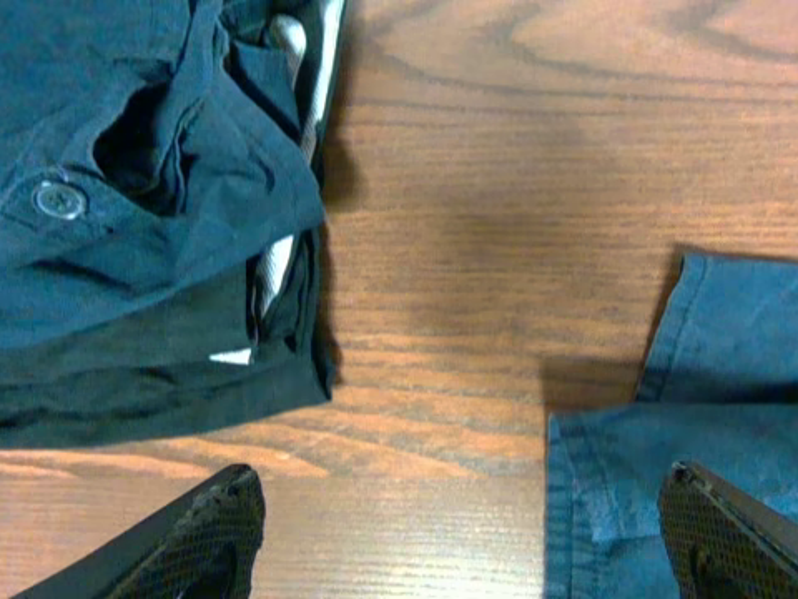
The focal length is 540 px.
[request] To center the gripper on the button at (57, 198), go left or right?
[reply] left
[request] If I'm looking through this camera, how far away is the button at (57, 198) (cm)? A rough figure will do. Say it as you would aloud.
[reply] twenty-one centimetres
